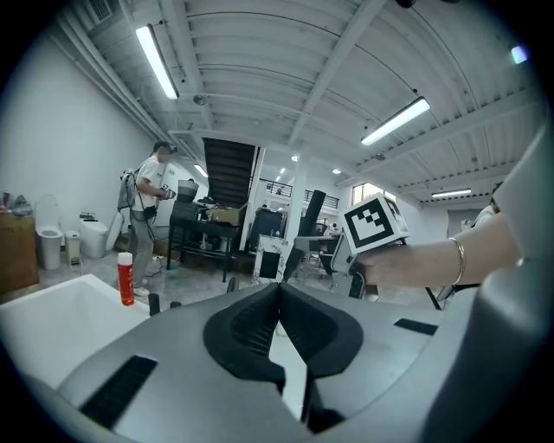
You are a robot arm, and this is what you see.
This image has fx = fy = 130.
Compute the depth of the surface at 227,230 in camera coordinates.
6.9 ft.
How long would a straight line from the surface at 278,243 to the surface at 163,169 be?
14.7 ft.
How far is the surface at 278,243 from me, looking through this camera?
7.5 ft.
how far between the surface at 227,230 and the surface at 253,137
7.2 ft.
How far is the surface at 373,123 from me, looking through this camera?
5.9 ft.
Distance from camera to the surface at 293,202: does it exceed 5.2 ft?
Yes.
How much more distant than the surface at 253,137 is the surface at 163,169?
2.1 ft.
